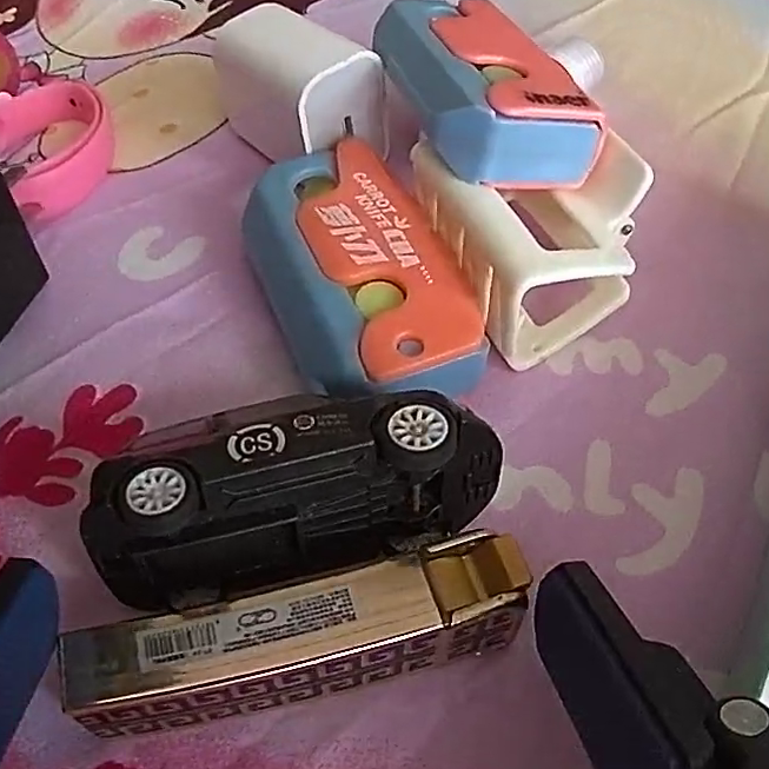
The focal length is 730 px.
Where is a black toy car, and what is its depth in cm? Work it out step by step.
Location: (273, 494)
Opposite edges: (83, 541), (496, 436)
Apparent span = √((496 - 83)² + (541 - 436)²) = 426 px
Real span ≈ 7.2 cm
Depth = focal length × real span / apparent span = 730 × 7.2 / 426 = 12.3 cm
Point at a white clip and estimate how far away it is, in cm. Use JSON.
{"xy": [587, 223], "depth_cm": 14.9}
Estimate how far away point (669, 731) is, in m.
0.07
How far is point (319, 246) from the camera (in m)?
0.16
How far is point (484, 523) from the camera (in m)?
0.14
